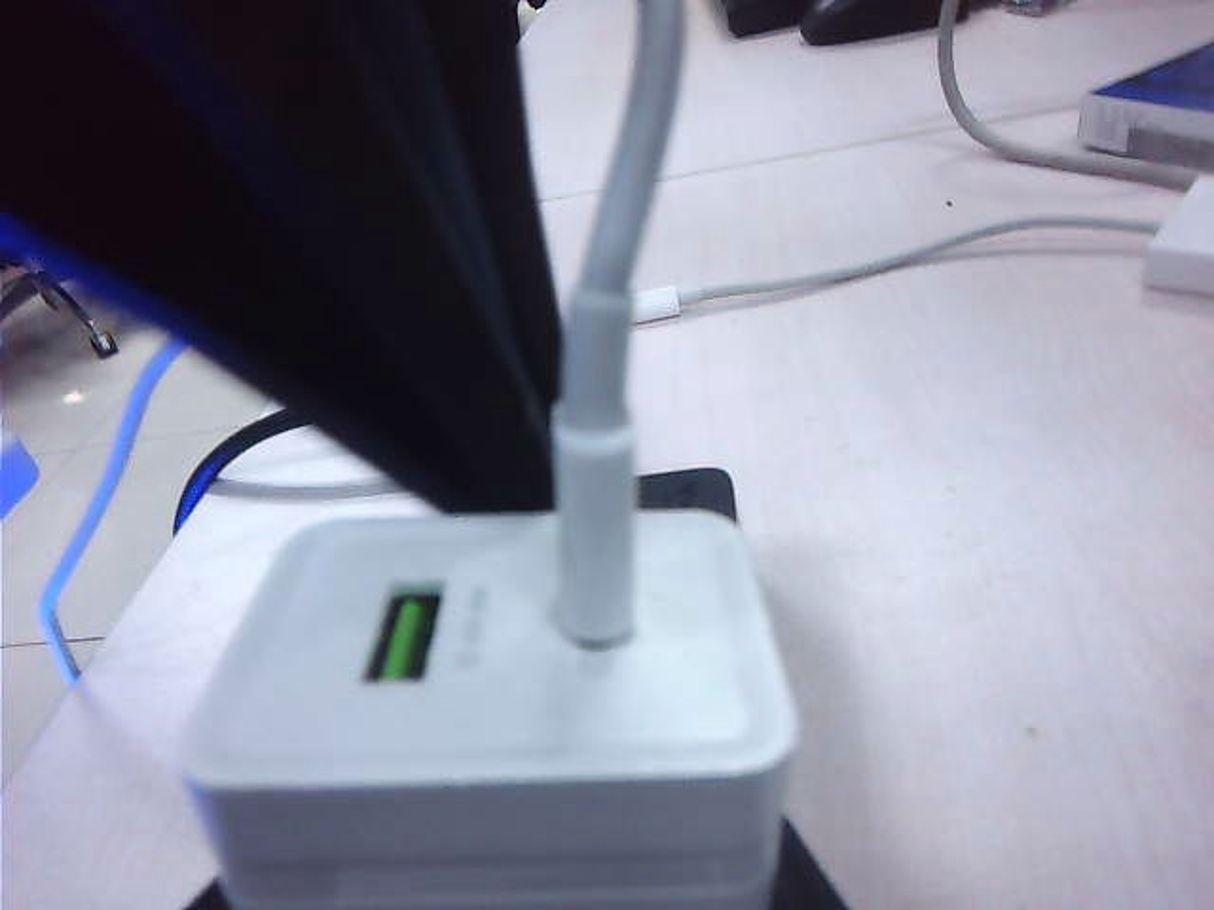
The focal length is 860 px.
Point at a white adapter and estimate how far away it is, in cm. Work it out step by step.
Pixel: (403, 744)
Edges: (200, 710), (791, 710)
Apparent span = 791 - 200 = 591 px
Physical span ~ 4.6 cm
Depth = focal length * physical span / apparent span = 860 * 4.6 / 591 = 6.7 cm
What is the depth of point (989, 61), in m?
0.508
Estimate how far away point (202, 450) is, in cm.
196.9
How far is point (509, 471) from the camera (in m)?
0.090
